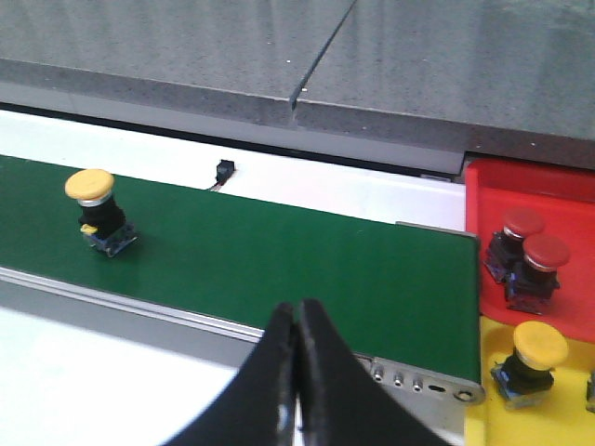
Q1. Quick one: depth of the red button near (548,253)?
A1. 40.2 centimetres

Q2. Measure the width of the yellow button near (542,347) from the image.
A2. 3.7 centimetres

Q3. How far back from the lens is the yellow button near (542,347)?
A3. 33.6 centimetres

Q4. Not the length, the width: how wide is the red button near (548,253)?
A4. 3.7 centimetres

